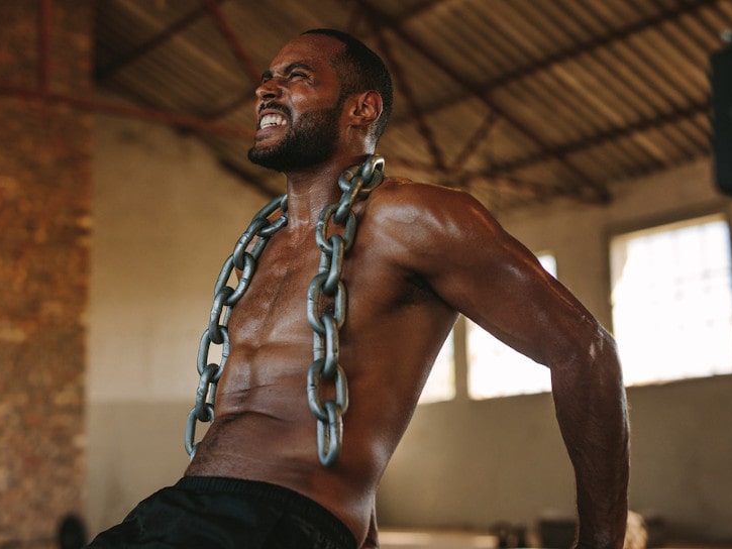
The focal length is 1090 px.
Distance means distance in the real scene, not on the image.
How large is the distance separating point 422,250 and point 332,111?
0.36m

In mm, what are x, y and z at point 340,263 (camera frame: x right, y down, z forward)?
(-36, -15, 1572)

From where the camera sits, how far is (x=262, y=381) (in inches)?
63.6

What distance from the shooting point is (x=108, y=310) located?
12917mm

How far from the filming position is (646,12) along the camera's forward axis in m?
9.20

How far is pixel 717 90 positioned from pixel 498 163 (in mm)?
10937

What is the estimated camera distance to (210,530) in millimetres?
1444

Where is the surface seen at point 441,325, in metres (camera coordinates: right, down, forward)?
(0.12, 0.08, 1.66)

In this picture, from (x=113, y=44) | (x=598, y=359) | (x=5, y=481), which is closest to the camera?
(x=598, y=359)

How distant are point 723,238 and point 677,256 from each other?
521mm

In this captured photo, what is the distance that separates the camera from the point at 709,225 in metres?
10.9

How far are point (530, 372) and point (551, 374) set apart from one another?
439 inches

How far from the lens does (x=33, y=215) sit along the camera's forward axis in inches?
343

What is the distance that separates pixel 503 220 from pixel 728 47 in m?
11.9

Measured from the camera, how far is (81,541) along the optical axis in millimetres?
8332

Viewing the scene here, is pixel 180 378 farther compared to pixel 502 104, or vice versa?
pixel 180 378

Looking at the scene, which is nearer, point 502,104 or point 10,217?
point 10,217

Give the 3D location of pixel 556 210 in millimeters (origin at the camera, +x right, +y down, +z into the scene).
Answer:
(2203, -740, 12584)

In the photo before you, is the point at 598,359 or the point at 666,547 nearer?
the point at 598,359

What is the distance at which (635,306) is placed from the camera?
37.5 feet

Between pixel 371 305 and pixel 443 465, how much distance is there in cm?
1205

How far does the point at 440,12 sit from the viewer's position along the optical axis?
33.6 ft

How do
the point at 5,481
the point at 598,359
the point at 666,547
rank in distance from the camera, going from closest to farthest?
the point at 598,359
the point at 5,481
the point at 666,547
